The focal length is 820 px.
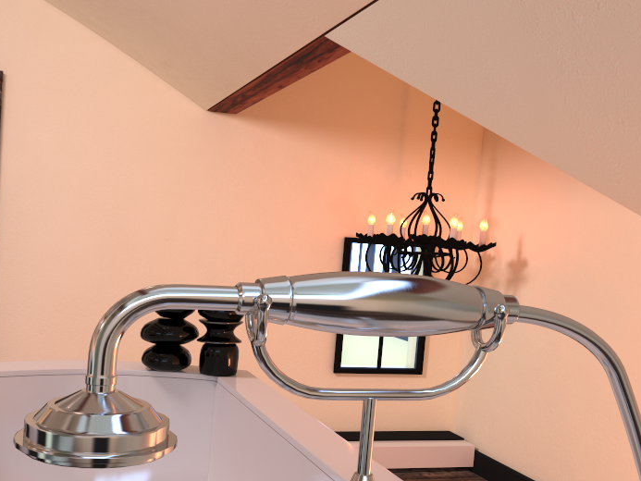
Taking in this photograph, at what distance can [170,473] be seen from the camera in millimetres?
2088

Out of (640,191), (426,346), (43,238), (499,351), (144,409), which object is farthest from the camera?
(426,346)

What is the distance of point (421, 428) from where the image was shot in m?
3.98

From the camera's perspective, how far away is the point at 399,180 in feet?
12.7

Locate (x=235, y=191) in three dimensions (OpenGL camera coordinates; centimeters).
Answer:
(-38, 21, -362)

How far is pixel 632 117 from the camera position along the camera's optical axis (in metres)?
1.37

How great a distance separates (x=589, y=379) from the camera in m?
3.12

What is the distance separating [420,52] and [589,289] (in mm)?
1687

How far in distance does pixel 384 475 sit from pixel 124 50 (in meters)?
2.58

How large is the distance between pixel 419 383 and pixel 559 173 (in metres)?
1.21

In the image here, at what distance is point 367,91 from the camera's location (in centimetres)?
382

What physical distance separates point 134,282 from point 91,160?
0.55m

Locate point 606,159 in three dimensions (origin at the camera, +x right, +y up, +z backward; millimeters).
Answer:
(503, 142, -1487)

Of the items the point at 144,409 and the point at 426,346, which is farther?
the point at 426,346

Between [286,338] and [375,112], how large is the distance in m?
1.12

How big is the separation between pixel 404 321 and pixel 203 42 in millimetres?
2502

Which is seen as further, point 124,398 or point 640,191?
point 640,191

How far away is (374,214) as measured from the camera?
384cm

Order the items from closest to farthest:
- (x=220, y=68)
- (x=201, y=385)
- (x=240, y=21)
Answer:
(x=201, y=385), (x=240, y=21), (x=220, y=68)

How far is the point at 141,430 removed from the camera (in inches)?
13.7

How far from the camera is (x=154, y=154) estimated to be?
350 cm

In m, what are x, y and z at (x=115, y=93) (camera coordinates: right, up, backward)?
(-0.86, 0.62, -3.45)

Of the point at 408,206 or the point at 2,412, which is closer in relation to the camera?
the point at 2,412
